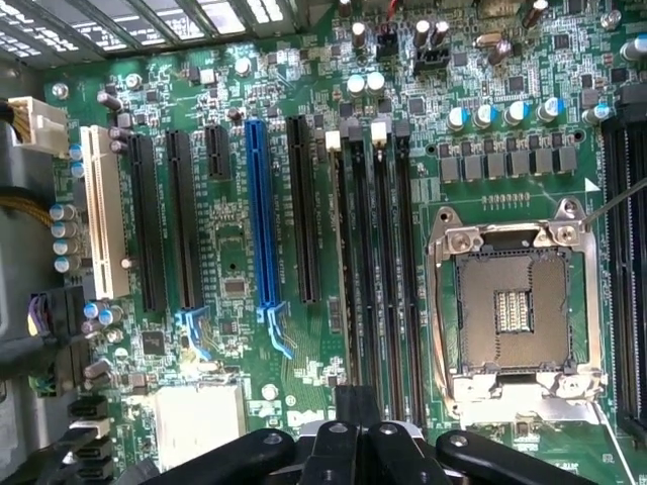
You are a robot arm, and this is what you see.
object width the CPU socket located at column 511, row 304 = 7.7 centimeters
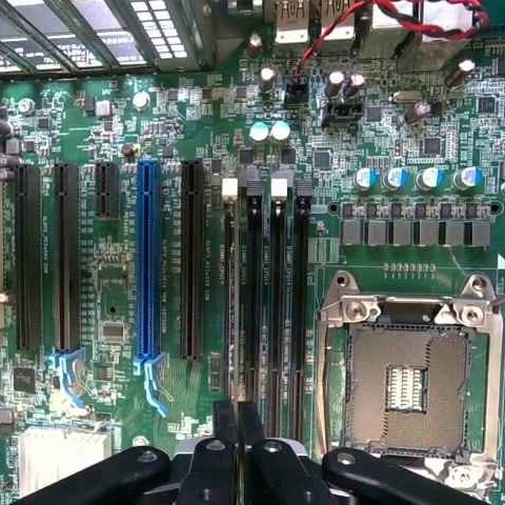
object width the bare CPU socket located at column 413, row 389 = 4.9 centimeters
